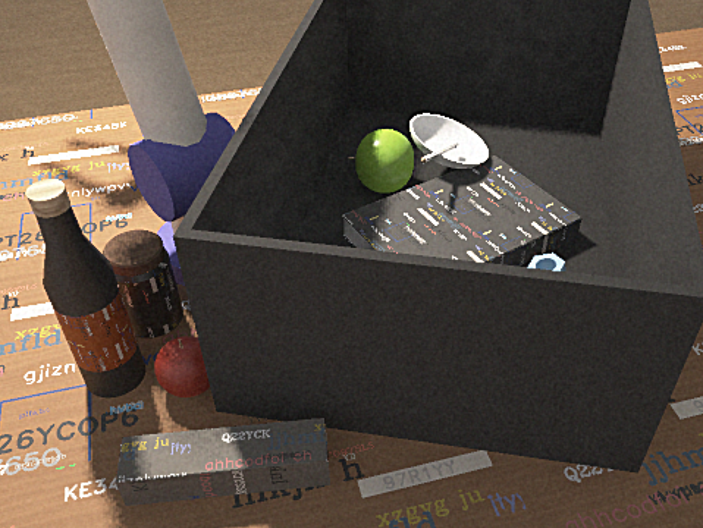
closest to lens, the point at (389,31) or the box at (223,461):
the box at (223,461)
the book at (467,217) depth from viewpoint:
34.9 inches
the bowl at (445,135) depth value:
39.8 inches
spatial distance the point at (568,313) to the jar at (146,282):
16.4 inches
